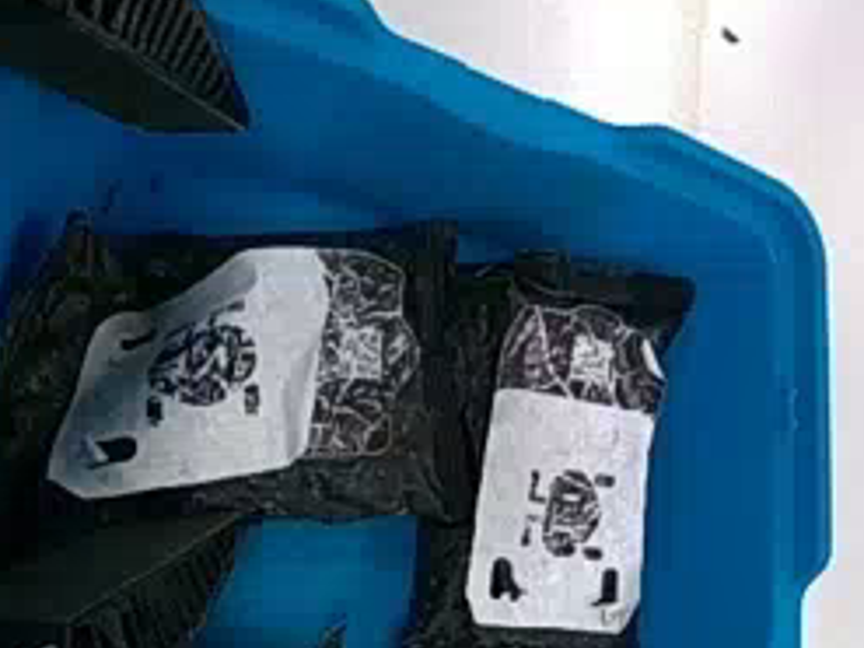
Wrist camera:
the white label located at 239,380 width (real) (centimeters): 5.0
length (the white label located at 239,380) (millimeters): 81
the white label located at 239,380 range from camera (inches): 7.0
